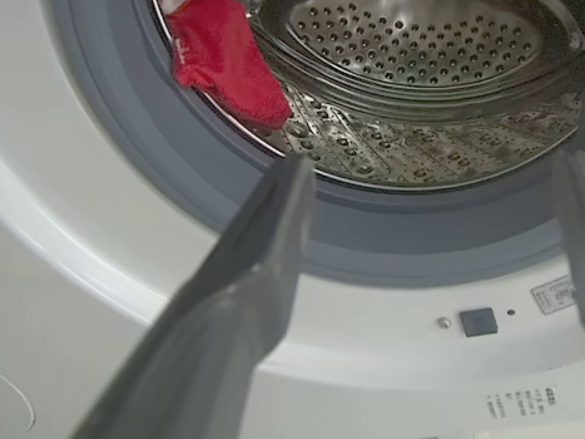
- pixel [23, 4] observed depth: 0.340 meters.
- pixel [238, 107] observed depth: 0.443 meters.
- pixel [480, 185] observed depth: 0.415 meters.
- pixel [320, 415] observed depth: 0.477 meters.
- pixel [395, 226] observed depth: 0.411 meters.
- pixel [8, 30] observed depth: 0.351 meters.
